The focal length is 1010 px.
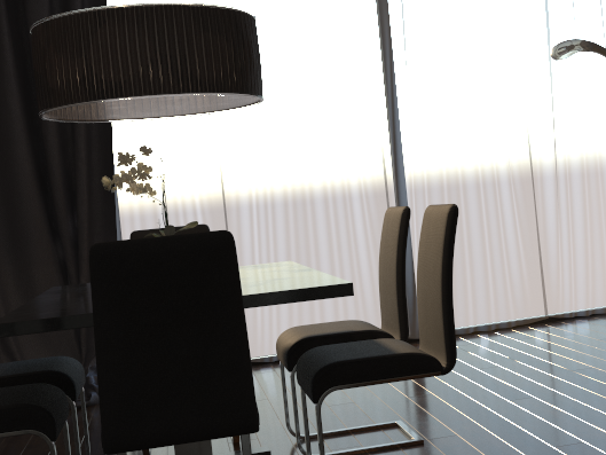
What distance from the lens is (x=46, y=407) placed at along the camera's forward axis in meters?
3.24

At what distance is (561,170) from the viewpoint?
7100 millimetres

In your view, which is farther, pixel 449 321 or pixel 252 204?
pixel 252 204

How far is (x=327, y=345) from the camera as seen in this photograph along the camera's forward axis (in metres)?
3.71

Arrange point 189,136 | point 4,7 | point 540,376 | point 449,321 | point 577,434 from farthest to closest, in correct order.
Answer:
1. point 189,136
2. point 4,7
3. point 540,376
4. point 577,434
5. point 449,321

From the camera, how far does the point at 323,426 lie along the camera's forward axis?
4602 millimetres

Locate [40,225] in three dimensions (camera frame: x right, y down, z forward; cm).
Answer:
(-153, -2, 616)

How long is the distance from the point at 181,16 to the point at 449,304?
51.7 inches

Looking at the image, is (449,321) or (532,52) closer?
(449,321)

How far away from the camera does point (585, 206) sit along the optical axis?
7.10 meters

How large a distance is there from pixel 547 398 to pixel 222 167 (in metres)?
2.78

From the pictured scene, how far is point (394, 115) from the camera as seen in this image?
6854mm

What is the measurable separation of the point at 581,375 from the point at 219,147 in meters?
2.76

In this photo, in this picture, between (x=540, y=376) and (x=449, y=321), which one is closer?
(x=449, y=321)

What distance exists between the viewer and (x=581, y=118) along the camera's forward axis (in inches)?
279

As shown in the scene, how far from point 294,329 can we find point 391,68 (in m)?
3.02

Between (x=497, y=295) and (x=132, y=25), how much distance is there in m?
4.26

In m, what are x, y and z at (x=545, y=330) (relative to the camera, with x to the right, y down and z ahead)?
(1.65, 0.70, 6.73)

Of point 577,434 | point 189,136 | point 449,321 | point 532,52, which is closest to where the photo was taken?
point 449,321

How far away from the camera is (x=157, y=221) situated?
6.42 m

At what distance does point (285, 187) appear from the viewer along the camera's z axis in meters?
6.60

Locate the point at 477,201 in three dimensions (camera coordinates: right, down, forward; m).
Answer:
(1.21, -0.18, 6.91)

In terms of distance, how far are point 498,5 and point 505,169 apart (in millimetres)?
1153
